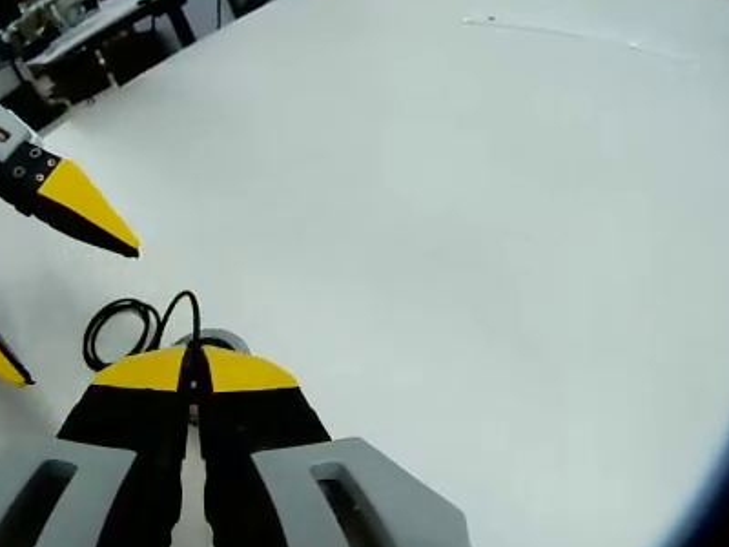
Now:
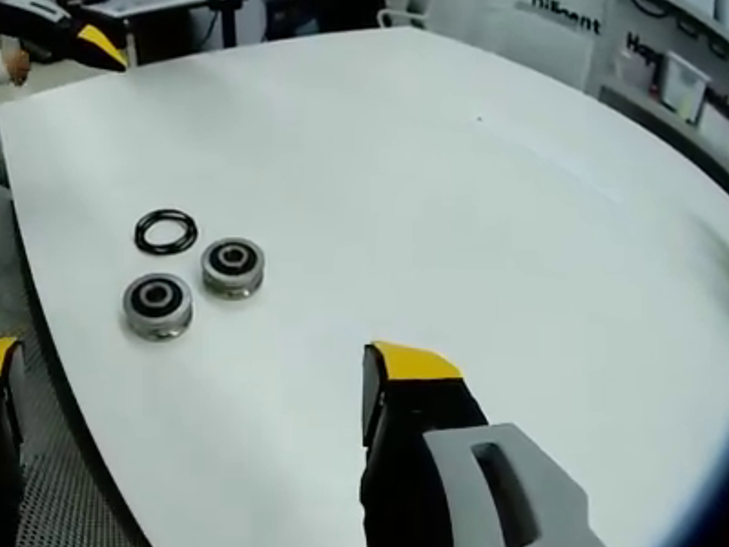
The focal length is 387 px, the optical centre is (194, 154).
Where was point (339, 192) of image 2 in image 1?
[347, 185]
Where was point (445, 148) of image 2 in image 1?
[465, 69]
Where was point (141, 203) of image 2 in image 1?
[90, 287]
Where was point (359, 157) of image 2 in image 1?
[361, 123]
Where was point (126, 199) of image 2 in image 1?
[74, 286]
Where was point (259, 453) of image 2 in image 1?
out of view
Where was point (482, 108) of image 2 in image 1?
[484, 5]
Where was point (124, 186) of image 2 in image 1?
[72, 268]
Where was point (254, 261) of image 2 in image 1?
hidden
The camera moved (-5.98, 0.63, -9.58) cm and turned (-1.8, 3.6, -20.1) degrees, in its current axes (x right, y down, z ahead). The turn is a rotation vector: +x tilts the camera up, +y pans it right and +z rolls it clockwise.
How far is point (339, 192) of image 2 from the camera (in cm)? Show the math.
Same point in image 1: (347, 185)
Lens distortion: too large to triangulate
Estimated depth ≈ 31.8 cm
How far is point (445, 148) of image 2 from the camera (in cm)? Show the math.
Same point in image 1: (465, 69)
Lens distortion: too large to triangulate
Estimated depth ≈ 36.6 cm
